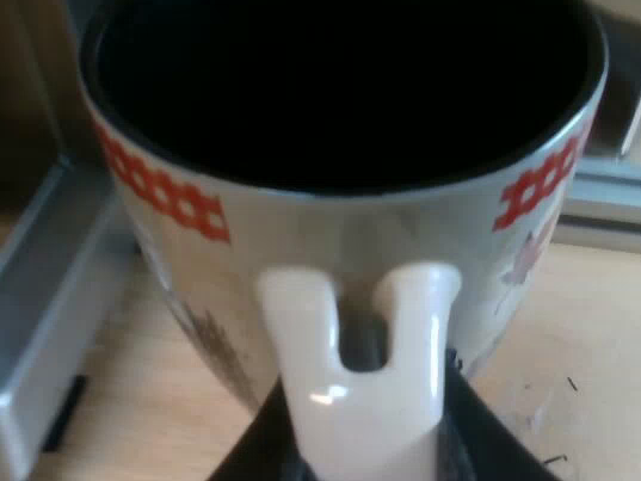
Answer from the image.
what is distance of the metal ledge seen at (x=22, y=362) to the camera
Around 25.6 cm.
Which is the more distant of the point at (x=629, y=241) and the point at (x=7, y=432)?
The point at (x=629, y=241) is more distant.
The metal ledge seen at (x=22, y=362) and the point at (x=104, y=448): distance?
approx 5.3 cm
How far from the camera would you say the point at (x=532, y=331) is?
32.3 cm or so.
